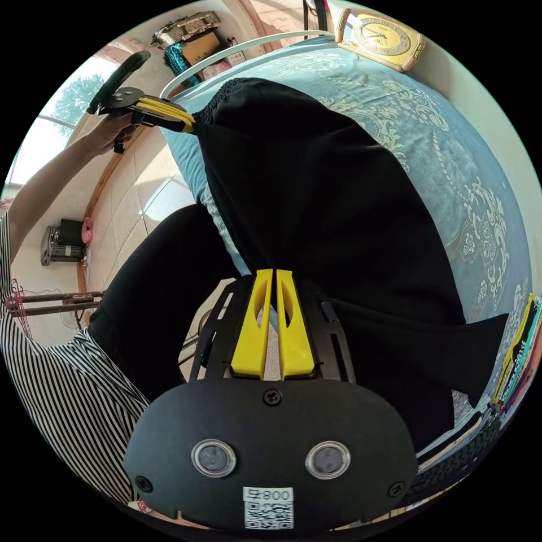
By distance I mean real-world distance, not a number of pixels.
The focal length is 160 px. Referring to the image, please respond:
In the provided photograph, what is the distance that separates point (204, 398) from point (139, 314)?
0.914 feet

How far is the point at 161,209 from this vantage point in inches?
47.88

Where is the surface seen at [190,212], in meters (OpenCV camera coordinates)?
(-0.160, -0.131, 0.287)

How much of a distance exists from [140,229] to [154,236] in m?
1.604

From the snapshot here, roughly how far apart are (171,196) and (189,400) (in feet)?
5.301

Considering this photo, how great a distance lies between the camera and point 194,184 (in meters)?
0.313

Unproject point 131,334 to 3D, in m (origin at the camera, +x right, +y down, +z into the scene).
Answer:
(-0.243, 0.102, 0.208)

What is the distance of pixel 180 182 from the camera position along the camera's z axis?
3.732 feet

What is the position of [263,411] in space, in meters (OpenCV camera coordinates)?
(-0.002, 0.044, 0.041)

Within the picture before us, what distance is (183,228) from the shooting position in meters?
0.275

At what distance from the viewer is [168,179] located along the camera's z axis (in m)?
1.180

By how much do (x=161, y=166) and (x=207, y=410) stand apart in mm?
2020

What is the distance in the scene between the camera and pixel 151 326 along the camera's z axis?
23.6cm

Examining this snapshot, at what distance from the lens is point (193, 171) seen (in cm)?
31.0

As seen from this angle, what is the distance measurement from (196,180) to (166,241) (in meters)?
0.168

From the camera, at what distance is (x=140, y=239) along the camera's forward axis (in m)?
1.301

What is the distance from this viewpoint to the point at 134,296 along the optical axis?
224 millimetres
